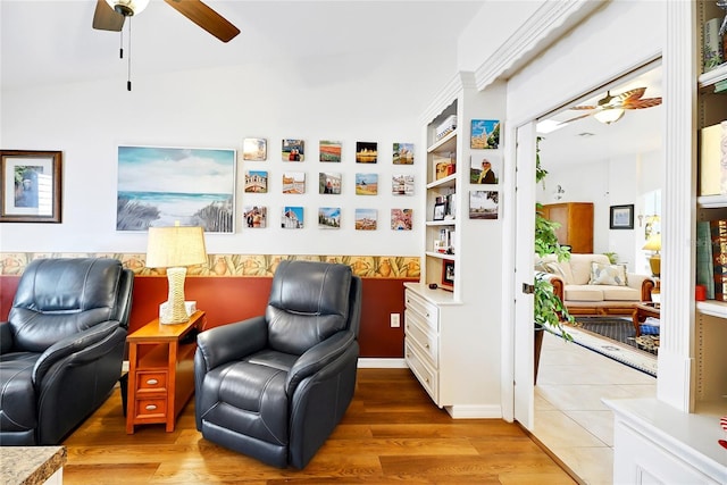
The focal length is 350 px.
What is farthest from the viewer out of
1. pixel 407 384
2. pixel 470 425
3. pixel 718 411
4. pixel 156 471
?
pixel 407 384

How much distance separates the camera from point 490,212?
2457 mm

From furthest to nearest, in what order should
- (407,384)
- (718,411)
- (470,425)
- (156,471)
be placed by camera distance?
(407,384) → (470,425) → (156,471) → (718,411)

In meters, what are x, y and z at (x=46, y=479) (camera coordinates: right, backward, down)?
(-0.58, -0.64, 0.43)

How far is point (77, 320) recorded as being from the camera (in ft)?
8.05

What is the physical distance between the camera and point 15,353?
7.66 feet

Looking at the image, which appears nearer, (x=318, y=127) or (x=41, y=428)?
(x=41, y=428)

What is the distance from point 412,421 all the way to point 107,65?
3639 mm

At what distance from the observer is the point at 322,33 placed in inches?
110

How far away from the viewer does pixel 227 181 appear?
10.4 ft

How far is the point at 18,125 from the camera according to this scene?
302cm

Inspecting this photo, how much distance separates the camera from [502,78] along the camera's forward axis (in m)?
2.41

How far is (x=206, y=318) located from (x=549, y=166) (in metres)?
6.87

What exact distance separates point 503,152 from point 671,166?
4.65 ft

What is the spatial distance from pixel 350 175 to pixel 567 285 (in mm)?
4143

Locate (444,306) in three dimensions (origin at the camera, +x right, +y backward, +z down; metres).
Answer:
(0.57, -2.45, 0.45)

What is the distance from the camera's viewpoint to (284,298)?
8.57ft

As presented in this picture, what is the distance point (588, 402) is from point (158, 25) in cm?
420

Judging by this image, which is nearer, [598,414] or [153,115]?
[598,414]

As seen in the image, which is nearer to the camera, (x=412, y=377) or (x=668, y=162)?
(x=668, y=162)

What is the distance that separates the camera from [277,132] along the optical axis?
10.6ft

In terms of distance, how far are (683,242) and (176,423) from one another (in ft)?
9.29

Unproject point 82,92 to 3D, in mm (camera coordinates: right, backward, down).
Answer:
(-2467, -3064, -1315)
